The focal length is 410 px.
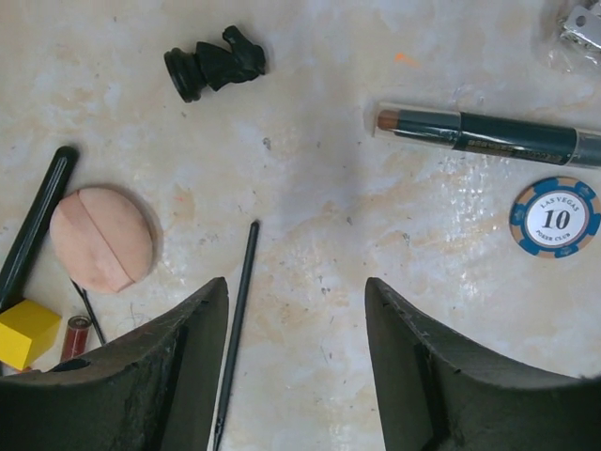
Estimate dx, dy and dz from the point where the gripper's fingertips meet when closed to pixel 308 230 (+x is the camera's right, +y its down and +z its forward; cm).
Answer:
(0.6, -1.9, 6.3)

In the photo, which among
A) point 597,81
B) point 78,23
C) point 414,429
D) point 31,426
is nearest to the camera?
point 31,426

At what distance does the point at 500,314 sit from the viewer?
21.0cm

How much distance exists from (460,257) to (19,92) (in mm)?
244

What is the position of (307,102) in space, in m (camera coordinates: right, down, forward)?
(0.003, -0.058, 0.194)

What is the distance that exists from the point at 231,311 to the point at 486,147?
0.16m

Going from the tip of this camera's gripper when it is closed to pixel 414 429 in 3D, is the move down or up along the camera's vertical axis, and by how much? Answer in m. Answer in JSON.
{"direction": "down", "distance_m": 0.022}

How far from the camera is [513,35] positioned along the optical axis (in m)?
0.17

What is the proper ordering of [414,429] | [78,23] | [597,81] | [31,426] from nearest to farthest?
[31,426] → [414,429] → [597,81] → [78,23]

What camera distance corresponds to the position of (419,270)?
0.687ft

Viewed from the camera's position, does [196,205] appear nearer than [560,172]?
No

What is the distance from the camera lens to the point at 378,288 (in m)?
0.13

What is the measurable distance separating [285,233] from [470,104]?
10.9 centimetres

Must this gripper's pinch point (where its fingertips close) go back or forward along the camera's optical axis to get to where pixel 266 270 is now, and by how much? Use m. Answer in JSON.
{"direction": "forward", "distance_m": 0.073}

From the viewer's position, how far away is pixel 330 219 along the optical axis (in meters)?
0.21

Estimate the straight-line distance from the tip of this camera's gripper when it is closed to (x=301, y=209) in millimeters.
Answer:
67

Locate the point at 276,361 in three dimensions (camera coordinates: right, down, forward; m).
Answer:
(-0.014, 0.080, 0.238)

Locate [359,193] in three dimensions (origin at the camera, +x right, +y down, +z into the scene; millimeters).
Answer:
(29, -16, 203)

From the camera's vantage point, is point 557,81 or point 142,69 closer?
point 557,81

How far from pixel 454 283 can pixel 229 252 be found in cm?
12.0

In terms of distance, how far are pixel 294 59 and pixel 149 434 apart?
0.542 ft

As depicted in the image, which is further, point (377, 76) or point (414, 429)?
point (377, 76)

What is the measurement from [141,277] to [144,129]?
80 mm

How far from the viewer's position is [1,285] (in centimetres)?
23.5

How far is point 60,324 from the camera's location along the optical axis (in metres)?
0.25

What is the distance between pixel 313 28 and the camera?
18.4 centimetres

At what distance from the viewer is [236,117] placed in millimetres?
201
